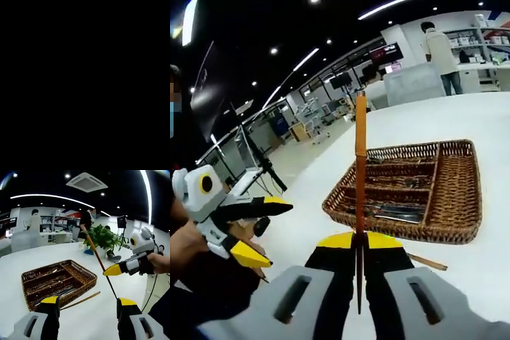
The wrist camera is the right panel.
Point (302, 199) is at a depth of five hundred sixty-one millimetres.
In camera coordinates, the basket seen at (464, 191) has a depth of two hundred thirty millimetres.
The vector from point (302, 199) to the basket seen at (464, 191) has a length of five hundred twenty-seven millimetres.
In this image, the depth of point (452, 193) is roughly two hundred forty-eight millimetres.
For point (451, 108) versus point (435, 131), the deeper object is point (451, 108).
